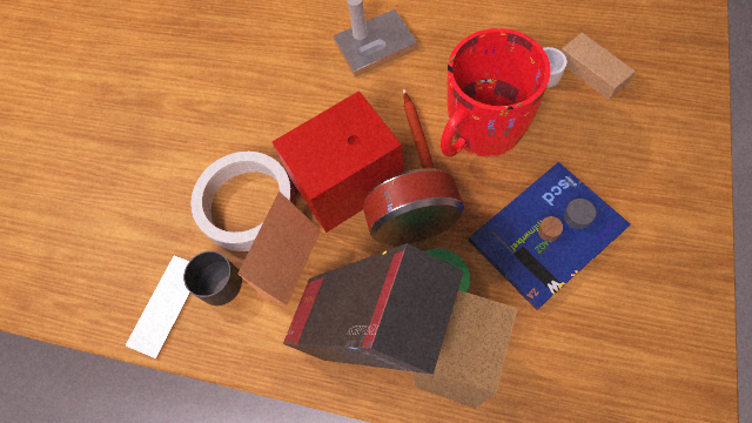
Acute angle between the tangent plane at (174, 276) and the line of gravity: 90°
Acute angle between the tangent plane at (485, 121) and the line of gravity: 1°
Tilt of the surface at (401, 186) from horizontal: 11°
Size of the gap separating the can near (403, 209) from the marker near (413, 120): 0.3 in
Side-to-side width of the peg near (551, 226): 0.8 in
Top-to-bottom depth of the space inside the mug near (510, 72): 3.6 in
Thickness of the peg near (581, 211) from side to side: 1.0 in
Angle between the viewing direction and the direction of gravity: 24°
